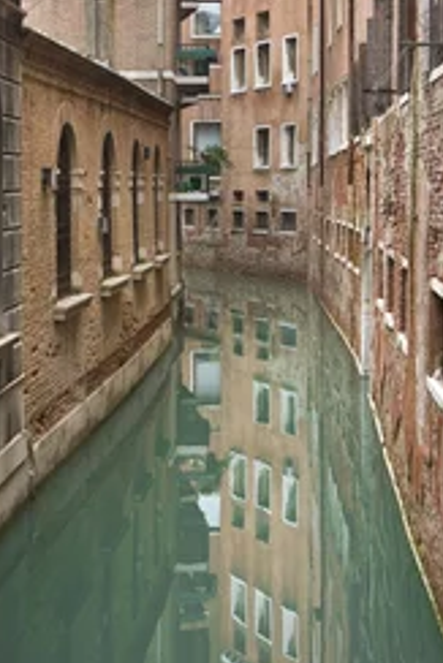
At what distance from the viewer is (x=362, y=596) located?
8881mm

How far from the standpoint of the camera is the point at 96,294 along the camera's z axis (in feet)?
44.1

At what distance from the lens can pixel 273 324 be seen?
2499 centimetres

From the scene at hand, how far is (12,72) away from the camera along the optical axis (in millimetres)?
9619

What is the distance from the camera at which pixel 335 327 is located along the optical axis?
2306cm

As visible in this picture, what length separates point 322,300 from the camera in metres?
27.7

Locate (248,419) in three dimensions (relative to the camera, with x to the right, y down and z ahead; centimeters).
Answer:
(36, 115, 1556)

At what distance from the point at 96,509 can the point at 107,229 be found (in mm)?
5196

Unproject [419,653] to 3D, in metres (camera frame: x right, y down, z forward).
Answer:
(1.24, 2.01, 7.50)

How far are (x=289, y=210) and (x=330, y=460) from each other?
888 inches

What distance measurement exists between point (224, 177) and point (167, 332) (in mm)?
18663

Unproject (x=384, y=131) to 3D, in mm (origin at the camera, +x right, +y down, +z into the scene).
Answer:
(1829, -2244, 13088)

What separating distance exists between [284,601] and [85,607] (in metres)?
1.61

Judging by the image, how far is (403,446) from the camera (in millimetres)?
10213

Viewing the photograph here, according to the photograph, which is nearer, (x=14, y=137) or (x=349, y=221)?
(x=14, y=137)

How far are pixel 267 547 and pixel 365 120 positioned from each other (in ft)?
24.9

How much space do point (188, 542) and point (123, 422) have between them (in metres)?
3.97

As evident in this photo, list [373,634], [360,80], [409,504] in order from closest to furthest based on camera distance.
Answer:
[373,634]
[409,504]
[360,80]

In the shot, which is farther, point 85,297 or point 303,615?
point 85,297

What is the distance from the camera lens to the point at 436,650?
7.45 m

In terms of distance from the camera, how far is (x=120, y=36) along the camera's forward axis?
915 inches

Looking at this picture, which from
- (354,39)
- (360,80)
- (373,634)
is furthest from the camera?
(354,39)

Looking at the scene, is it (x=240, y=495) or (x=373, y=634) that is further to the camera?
(x=240, y=495)
